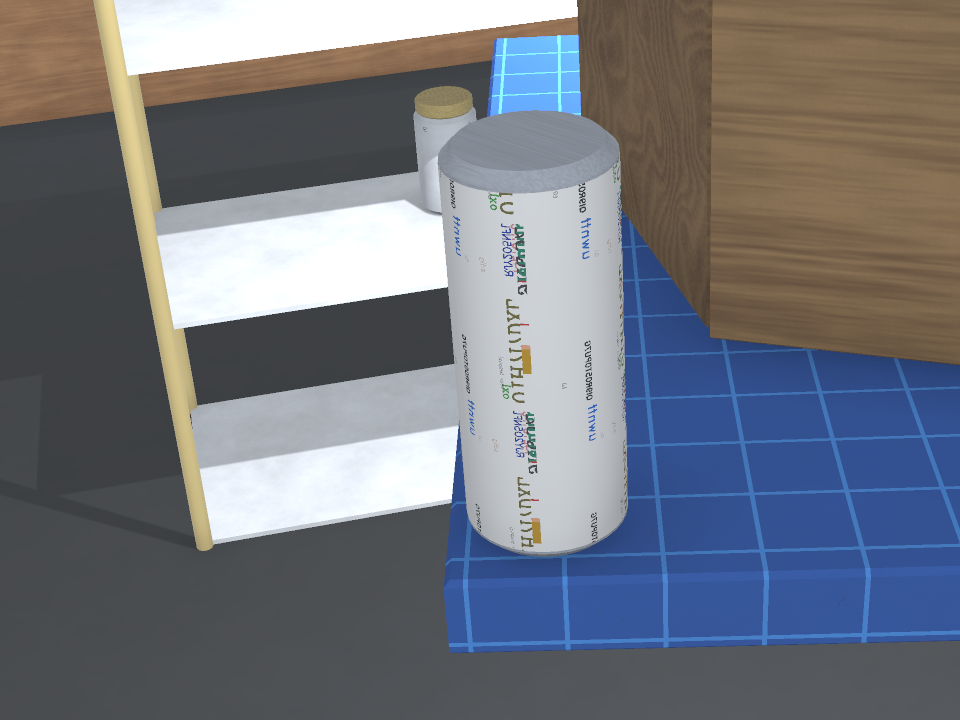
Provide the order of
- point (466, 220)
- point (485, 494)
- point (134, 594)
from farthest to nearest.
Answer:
point (134, 594), point (485, 494), point (466, 220)

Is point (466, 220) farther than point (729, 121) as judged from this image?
No

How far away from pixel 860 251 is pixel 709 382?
0.238 ft

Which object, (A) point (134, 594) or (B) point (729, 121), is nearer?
(B) point (729, 121)

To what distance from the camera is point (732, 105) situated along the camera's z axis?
57.7 centimetres

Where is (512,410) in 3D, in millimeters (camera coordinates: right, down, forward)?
(10, 15, 489)

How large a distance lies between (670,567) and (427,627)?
1.132m

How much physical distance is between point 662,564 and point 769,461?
6.8cm

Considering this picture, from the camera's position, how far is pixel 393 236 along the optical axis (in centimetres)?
176.8

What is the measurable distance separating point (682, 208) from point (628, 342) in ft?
0.194

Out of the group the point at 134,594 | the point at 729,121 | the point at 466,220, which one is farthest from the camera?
the point at 134,594

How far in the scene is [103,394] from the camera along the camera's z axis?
2.055m

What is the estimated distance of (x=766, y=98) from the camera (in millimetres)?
572

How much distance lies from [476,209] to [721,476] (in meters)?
0.149

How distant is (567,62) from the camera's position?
35.78 inches

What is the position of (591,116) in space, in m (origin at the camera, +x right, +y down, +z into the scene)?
(0.053, -0.115, 0.766)

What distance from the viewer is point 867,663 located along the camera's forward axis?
5.026 ft

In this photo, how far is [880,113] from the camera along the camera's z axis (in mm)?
561

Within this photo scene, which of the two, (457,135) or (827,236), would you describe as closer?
(457,135)

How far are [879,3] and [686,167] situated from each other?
113 millimetres

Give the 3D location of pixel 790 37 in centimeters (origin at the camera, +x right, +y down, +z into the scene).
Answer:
(10.7, -11.1, 55.8)

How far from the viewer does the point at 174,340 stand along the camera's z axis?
1.629 meters

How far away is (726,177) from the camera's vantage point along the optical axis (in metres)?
0.592
